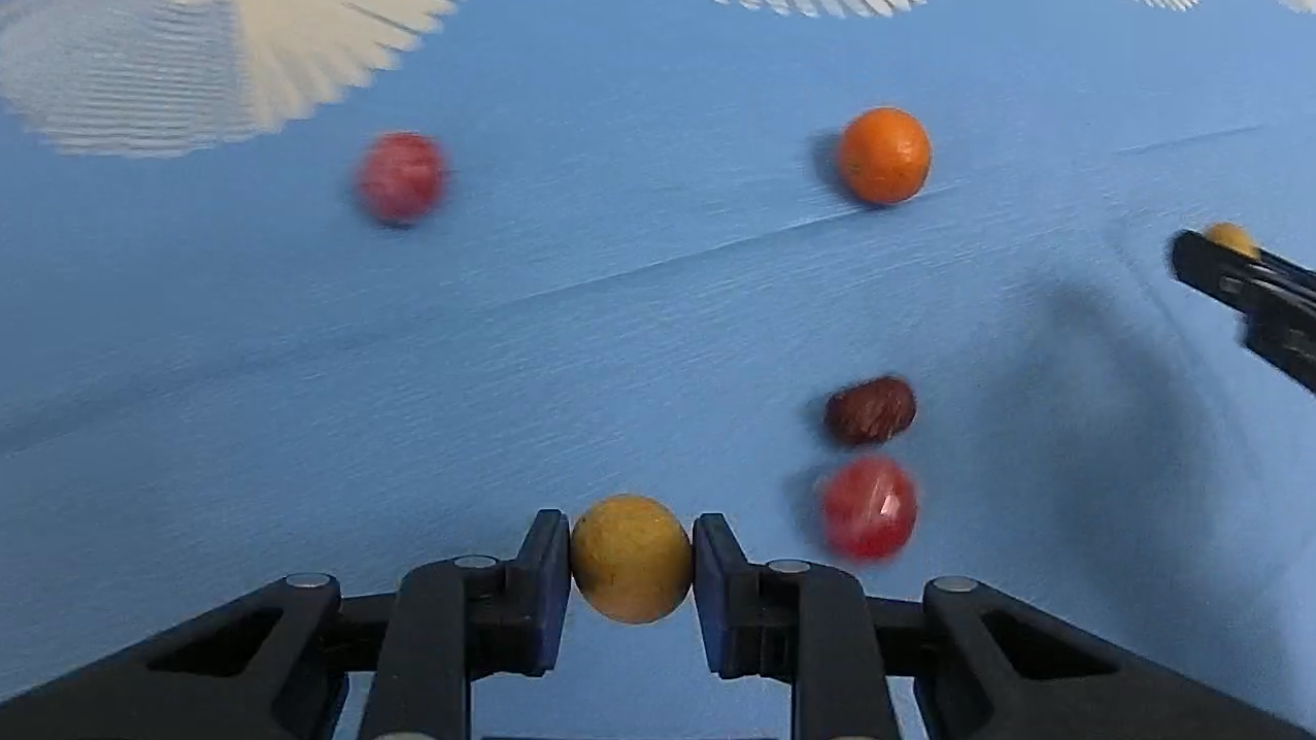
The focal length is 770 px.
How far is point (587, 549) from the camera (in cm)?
13.6
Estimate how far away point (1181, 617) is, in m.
0.22
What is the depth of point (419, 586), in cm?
9.4
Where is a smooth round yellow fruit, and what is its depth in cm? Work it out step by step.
Position in the image: (632, 550)
Edges: (631, 495), (631, 624)
Span in pixels = 624 - 495 = 129 px
Physical span ≈ 2.4 cm
Distance from the camera = focal length * physical span / span in pixels = 770 * 2.4 / 129 = 14.3 cm
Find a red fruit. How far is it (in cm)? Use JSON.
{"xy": [866, 495], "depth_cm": 21.2}
